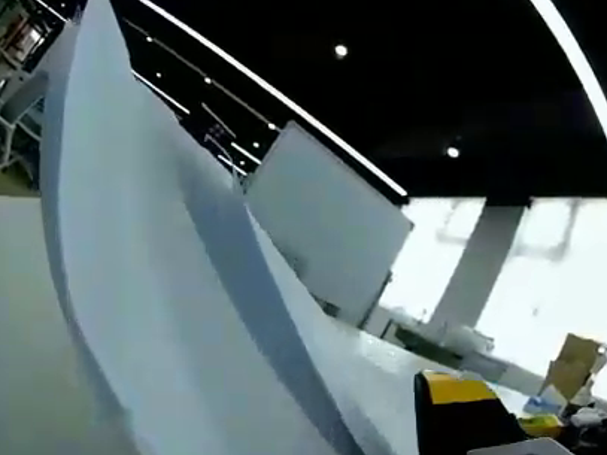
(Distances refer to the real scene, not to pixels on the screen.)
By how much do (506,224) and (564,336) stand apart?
1525 millimetres

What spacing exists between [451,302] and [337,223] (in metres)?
2.333

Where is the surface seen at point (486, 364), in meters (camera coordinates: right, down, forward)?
(1.297, 1.033, 1.864)

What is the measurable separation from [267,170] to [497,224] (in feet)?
9.698

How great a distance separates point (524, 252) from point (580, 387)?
6.413 ft

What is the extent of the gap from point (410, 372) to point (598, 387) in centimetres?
207.6

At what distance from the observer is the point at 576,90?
5.079 feet

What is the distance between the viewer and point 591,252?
6.266 ft

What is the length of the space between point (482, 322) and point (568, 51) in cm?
254.1

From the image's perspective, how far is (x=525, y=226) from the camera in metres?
2.749

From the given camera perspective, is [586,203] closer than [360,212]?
No

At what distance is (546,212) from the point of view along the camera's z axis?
2577 millimetres

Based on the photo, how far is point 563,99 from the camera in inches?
67.34

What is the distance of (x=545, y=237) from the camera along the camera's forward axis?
8.055ft

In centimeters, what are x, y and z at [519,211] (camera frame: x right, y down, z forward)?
(237.2, -18.6, 288.8)

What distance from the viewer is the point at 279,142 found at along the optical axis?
131.4 centimetres

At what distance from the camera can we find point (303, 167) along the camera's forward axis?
137.6 cm

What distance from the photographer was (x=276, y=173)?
132.6 cm

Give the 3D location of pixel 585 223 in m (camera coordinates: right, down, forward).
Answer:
(2.627, -0.042, 2.088)

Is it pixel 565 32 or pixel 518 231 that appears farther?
pixel 518 231
